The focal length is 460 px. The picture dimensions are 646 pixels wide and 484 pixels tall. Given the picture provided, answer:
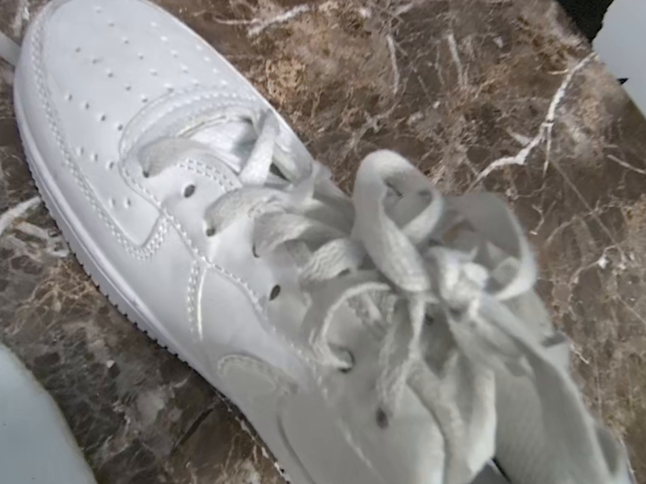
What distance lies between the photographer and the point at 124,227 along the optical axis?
14.9cm

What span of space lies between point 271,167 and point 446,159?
152mm

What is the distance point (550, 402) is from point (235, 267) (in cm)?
9.1

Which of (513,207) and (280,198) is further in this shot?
(513,207)

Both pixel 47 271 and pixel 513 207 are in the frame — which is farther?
pixel 513 207

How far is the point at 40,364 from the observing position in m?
0.16

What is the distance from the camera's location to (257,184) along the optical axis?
0.504 ft

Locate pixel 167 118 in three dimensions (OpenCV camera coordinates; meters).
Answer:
(-0.052, -0.038, 0.158)

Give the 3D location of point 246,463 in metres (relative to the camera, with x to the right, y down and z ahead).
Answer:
(-0.031, 0.084, 0.177)

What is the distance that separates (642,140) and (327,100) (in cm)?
28.1

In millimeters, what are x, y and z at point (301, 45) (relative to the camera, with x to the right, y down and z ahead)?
(-12, -104, 273)

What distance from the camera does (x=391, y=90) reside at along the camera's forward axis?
0.29 m

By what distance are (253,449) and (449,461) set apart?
4.23 inches

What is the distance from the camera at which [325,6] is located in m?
0.29

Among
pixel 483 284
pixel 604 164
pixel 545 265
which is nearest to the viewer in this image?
pixel 483 284

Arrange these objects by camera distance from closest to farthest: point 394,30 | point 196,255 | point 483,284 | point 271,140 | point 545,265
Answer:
point 483,284, point 196,255, point 271,140, point 545,265, point 394,30

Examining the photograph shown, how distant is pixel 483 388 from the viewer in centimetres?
9.8

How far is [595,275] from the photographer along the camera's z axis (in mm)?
299

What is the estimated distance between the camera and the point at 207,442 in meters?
0.17

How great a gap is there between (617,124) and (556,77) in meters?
0.06

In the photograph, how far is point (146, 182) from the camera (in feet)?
0.49

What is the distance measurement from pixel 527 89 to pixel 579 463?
0.31 meters

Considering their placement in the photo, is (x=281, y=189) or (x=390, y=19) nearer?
(x=281, y=189)
